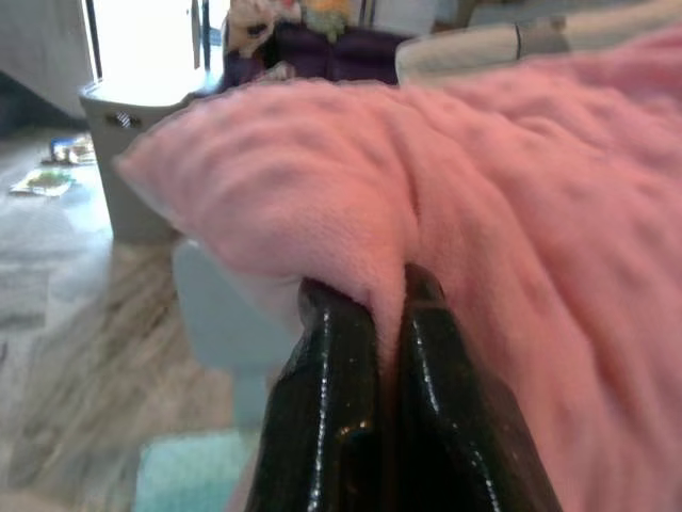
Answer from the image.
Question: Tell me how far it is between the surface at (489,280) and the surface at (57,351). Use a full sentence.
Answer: Measured in 3D, the distance from the surface at (489,280) to the surface at (57,351) is 133.2 centimetres.

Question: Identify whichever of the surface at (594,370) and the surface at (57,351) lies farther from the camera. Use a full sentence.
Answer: Out of the surface at (594,370) and the surface at (57,351), the one further from the camera is the surface at (57,351).

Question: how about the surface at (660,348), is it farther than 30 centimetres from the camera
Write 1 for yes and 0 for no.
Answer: 0

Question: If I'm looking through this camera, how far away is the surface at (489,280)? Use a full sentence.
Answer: The range from the camera to the surface at (489,280) is 10.5 centimetres.

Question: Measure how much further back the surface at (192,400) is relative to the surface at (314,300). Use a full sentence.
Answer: Seen from the camera, the surface at (192,400) lies further off than the surface at (314,300) by about 98.4 centimetres.

